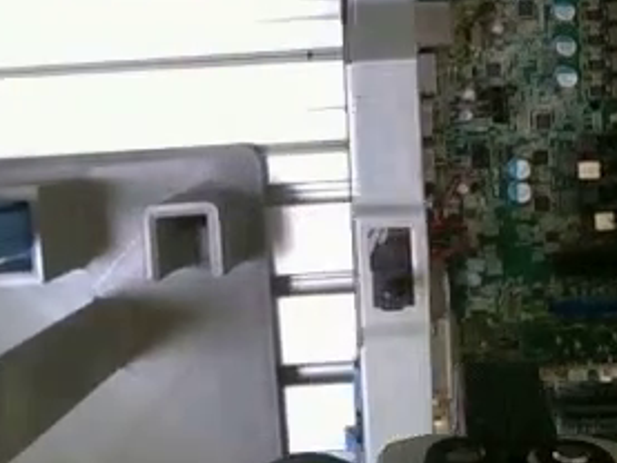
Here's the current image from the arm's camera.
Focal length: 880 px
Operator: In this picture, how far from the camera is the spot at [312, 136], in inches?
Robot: 14.8 inches.
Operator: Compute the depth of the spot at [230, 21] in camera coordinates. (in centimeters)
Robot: 37.4 centimeters.
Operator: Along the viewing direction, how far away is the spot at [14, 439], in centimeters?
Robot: 28.4 centimeters.
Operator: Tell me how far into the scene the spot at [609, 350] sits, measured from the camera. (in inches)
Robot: 11.9 inches.
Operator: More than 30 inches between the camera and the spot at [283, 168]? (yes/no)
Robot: No.
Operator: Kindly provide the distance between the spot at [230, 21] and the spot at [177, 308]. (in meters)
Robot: 0.126 meters.
